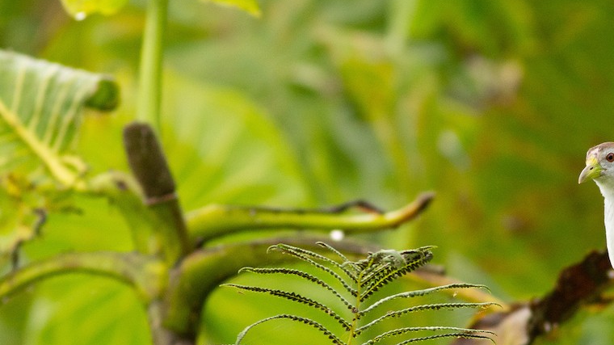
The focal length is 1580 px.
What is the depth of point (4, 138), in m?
1.481
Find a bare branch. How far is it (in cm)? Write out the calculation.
Pixel: (299, 217)
Edges: (186, 221), (428, 204)
Apparent size = √((428 - 186)² + (221 - 204)²) = 243 px
Physical size ≈ 21.2 cm
Depth = focal length · physical size / apparent size = 1580 · 21.2 / 243 = 137.8 cm
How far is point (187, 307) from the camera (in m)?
1.287
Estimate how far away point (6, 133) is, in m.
1.477
